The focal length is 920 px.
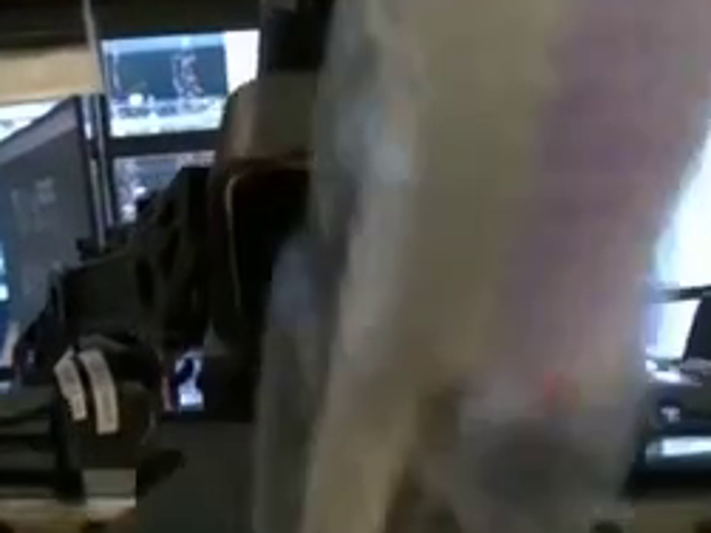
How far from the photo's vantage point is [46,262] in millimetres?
1340

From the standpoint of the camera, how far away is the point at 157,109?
365.9cm

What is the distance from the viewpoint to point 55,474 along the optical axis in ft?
0.60

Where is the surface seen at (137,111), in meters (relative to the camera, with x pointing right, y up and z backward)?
(-0.876, 0.612, -3.637)

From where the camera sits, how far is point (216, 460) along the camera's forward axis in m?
0.17

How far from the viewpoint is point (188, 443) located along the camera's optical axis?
0.577ft

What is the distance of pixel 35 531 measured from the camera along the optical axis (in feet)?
0.59

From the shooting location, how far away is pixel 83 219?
1.20 meters

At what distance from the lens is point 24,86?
11.436 ft

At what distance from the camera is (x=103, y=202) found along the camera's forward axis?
1183mm
